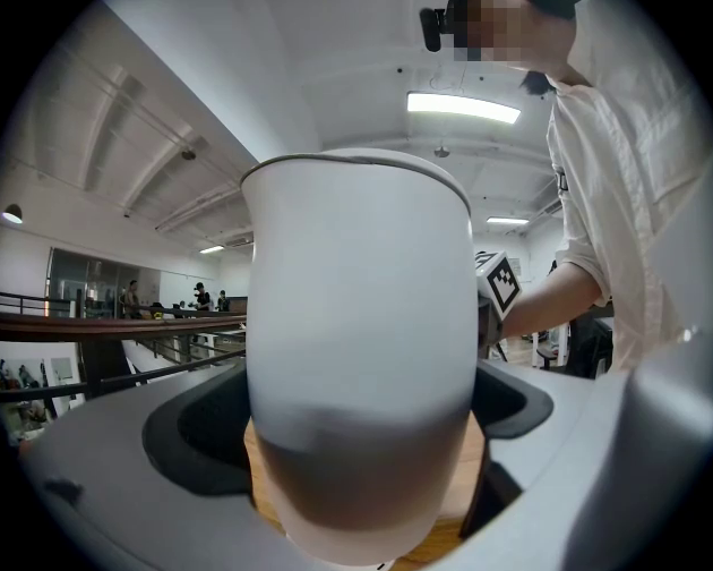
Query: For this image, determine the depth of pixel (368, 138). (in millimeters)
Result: It's 2162mm away.
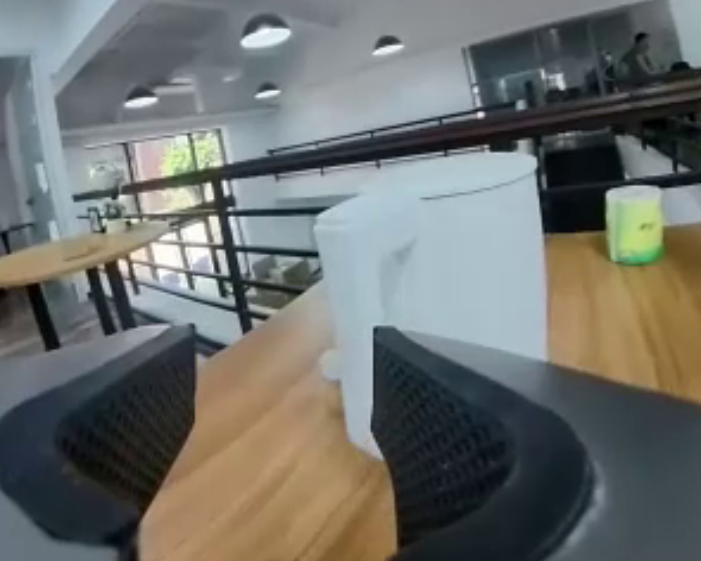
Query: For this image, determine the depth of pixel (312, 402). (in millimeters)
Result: It's 433mm away.
